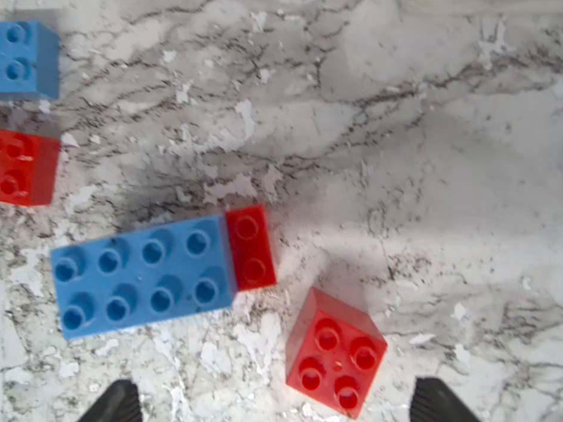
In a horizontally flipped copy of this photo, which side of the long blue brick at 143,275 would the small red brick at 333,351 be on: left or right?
Left

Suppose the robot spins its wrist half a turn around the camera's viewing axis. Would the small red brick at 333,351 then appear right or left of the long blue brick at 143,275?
Left

